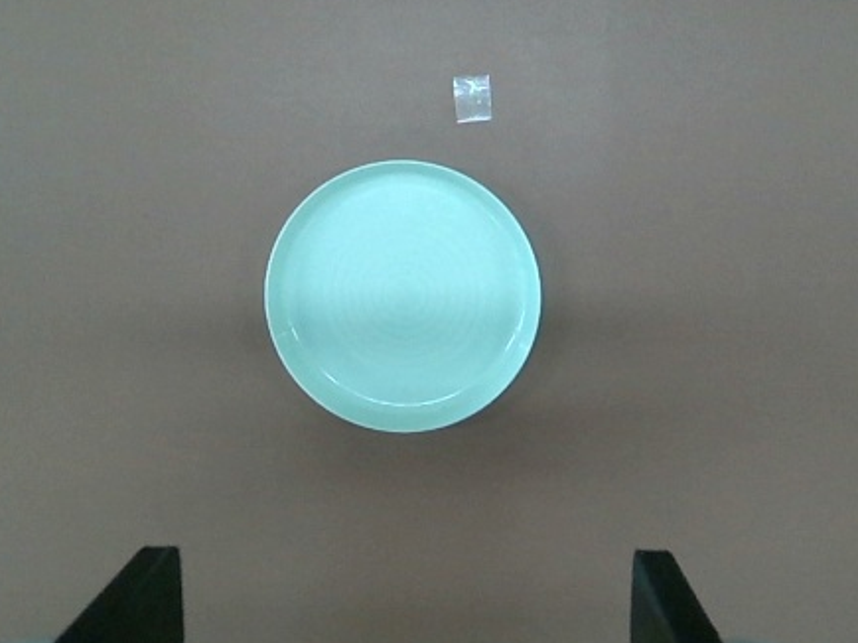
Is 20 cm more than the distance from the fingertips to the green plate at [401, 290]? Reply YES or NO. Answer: NO
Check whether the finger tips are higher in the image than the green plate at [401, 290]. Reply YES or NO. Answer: NO
